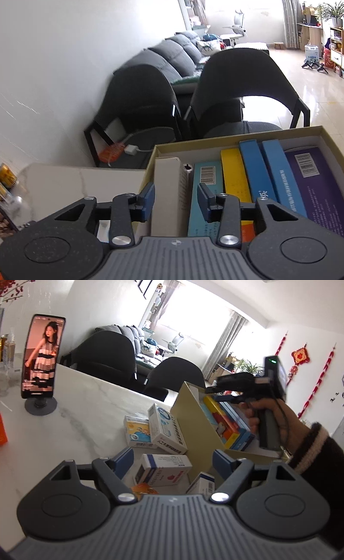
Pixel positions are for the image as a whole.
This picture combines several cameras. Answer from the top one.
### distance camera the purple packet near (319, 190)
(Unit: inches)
5.9 in

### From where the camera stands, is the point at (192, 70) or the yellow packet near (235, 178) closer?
the yellow packet near (235, 178)

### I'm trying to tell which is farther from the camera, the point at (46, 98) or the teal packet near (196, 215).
the point at (46, 98)

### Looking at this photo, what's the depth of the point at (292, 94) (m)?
0.660 m

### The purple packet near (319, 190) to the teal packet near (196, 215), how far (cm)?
14.5 cm

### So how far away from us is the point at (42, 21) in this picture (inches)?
23.1 in

